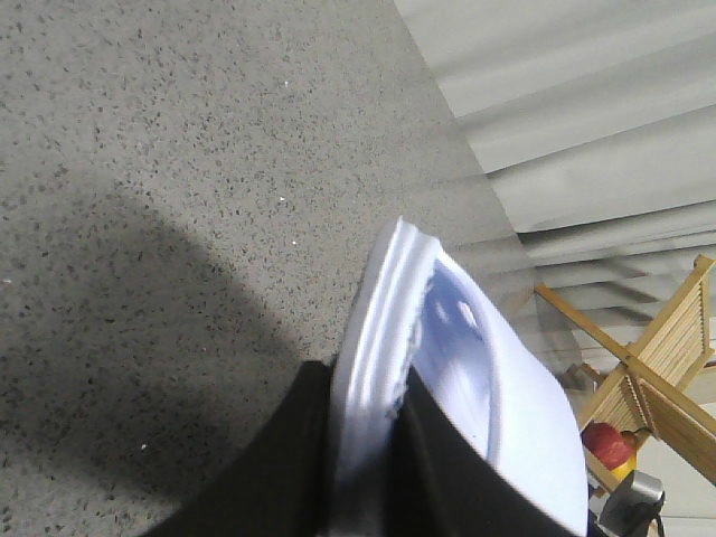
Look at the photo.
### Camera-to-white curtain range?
Approximately 0.698 m.

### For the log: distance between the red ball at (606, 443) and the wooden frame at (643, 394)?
Approximately 0.108 m.

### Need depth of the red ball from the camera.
Approximately 0.867 m.

